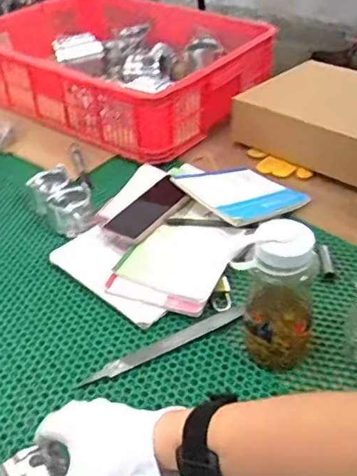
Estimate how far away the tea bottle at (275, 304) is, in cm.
62.2
